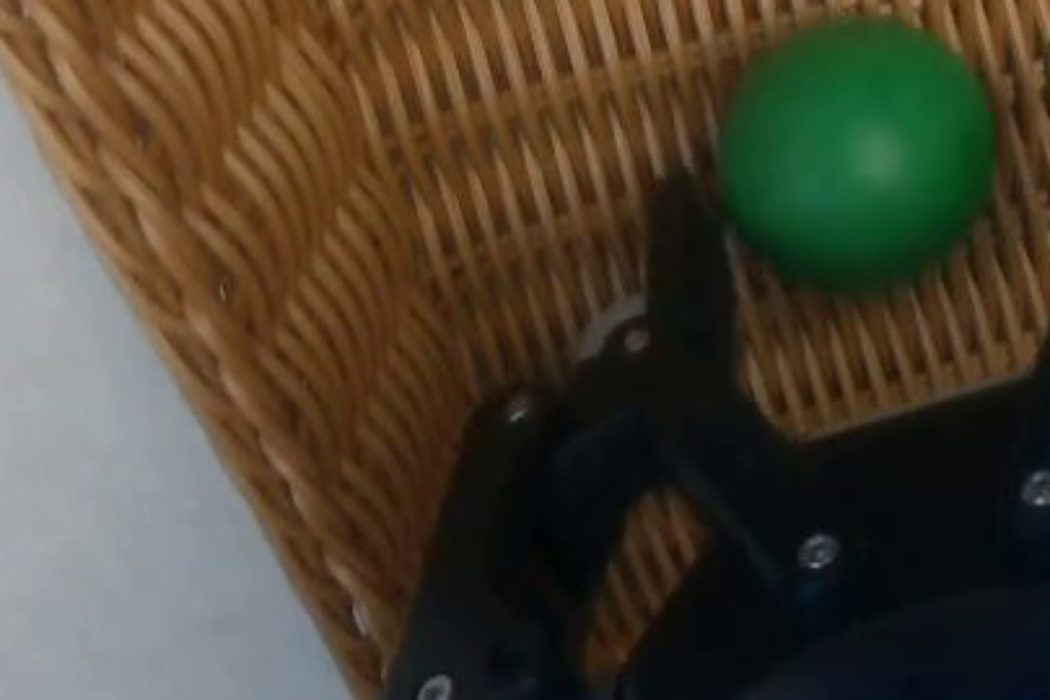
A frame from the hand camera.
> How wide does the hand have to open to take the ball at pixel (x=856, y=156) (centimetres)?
4.4
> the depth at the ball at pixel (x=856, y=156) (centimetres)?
24.0
